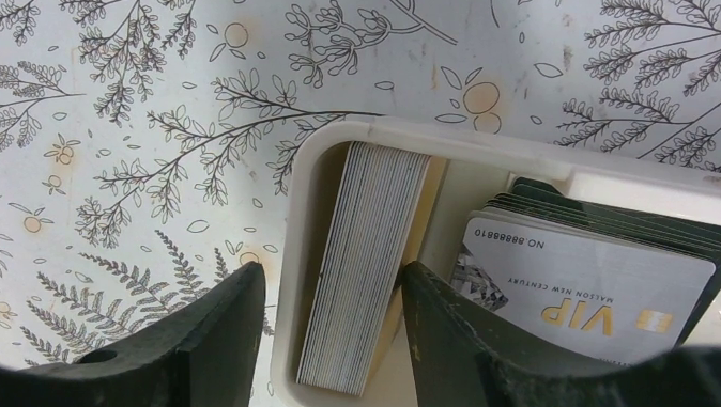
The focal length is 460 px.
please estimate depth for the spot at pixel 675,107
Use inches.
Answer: 6.6 inches
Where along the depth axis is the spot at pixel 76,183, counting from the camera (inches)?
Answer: 7.8 inches
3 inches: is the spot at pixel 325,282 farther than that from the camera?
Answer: Yes
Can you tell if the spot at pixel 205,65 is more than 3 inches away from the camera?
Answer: Yes
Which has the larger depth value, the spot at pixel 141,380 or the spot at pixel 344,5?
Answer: The spot at pixel 344,5
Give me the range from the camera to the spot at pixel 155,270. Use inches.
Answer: 8.2 inches
